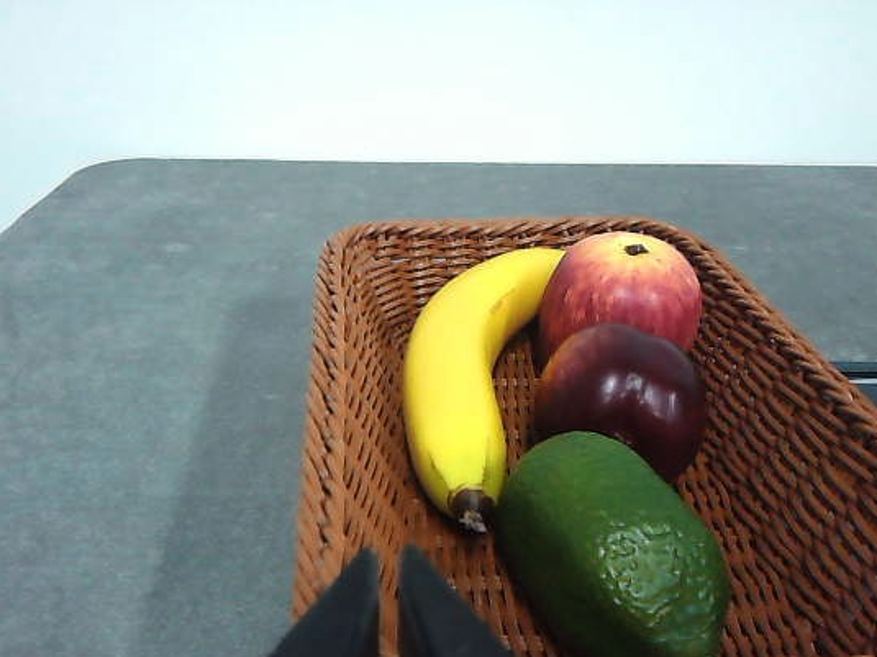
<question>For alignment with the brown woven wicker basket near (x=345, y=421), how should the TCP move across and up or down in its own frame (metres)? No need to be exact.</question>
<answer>0.02 m left and 0.03 m down</answer>
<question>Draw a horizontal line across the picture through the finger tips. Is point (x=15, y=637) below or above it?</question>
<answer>below</answer>
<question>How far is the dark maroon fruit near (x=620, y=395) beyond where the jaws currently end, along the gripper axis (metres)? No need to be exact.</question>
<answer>~0.15 m</answer>
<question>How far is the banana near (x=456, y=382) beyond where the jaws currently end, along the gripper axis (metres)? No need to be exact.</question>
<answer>~0.18 m</answer>
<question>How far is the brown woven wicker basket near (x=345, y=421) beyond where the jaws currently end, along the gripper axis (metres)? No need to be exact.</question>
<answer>~0.13 m</answer>
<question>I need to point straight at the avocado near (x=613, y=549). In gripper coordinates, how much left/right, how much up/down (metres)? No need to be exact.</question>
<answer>0.06 m right and 0.05 m down</answer>
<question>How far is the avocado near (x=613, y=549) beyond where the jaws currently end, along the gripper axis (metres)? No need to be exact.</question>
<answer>~0.08 m</answer>
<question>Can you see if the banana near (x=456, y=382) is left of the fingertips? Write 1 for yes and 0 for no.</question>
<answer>0</answer>
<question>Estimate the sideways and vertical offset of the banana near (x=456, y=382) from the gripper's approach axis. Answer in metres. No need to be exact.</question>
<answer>0.03 m right and 0.03 m down</answer>
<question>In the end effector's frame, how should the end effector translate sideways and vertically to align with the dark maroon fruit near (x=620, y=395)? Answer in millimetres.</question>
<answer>85 mm right and 28 mm down</answer>
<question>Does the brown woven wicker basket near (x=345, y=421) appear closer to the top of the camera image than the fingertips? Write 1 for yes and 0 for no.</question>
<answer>1</answer>
